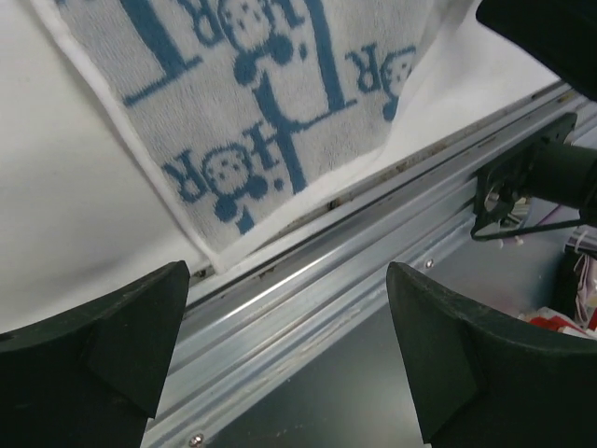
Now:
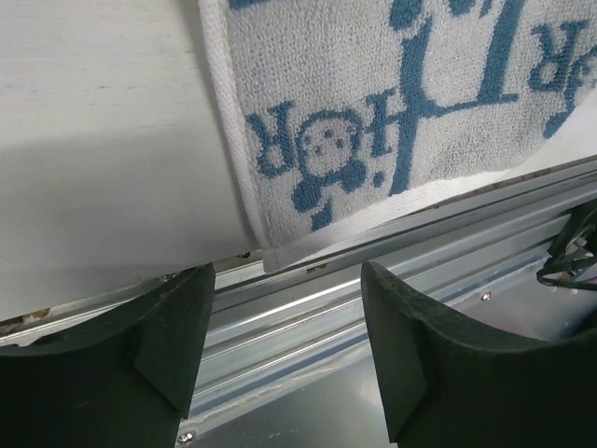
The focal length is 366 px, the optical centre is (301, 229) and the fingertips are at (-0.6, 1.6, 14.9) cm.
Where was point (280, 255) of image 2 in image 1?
[224, 258]
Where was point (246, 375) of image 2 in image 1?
[234, 374]
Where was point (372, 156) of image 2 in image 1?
[265, 169]
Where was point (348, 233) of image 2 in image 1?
[274, 230]
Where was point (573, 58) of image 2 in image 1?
[378, 67]
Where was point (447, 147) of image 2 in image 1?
[323, 148]
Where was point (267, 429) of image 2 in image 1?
[272, 427]
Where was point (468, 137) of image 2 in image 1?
[336, 136]
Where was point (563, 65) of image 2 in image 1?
[375, 73]
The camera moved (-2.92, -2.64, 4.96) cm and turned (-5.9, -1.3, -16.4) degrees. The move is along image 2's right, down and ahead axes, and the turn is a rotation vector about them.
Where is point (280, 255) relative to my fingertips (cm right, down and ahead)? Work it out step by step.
In image 1: (224, 258)
Lens distortion: small
Corrected for the turn = (224, 258) rotated by (5.9, 1.3, 16.4) degrees = (233, 199)
Shift in y = 199 - 255 = -56 px
Pixels from centre = 199 - 229 = -30 px
Depth = (focal length * move down - pixels from centre * move ahead) / shift = (366 * (-2.64) - (-30) * 4.96) / (-56) = (-966.24 - (-148.8)) / (-56) = -817.44 / (-56) = 14.6 cm
Right of the camera = (x - centre x) * depth / focal length = (280 - 301) * 14.6 / 366 = -0.8 cm
Down from the camera = (y - centre y) * depth / focal length = (255 - 229) * 14.6 / 366 = 1.0 cm
Offset = (right, down, depth) - fingertips = (-0.8, 1.0, 14.6) - (-0.6, 1.6, 14.9) = (-0.2, -0.6, -0.3) cm
Between the fingers? yes
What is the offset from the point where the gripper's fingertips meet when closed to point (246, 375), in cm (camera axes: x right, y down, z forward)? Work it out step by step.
In image 1: (234, 374)
Lens distortion: small
Corrected for the turn = (234, 374) rotated by (5.9, 1.3, 16.4) degrees = (213, 309)
Shift in y = 309 - 375 = -66 px
Pixels from centre = 309 - 229 = 80 px
Depth = (focal length * move down - pixels from centre * move ahead) / shift = (366 * (-2.64) - 80 * 4.96) / (-66) = (-966.24 - 396.8) / (-66) = -1363.04 / (-66) = 20.7 cm
Right of the camera = (x - centre x) * depth / focal length = (246 - 301) * 20.7 / 366 = -3.1 cm
Down from the camera = (y - centre y) * depth / focal length = (375 - 229) * 20.7 / 366 = 8.3 cm
Offset = (right, down, depth) - fingertips = (-3.1, 8.3, 20.7) - (-0.6, 1.6, 14.9) = (-2.5, 6.7, 5.8) cm
Between the fingers? no
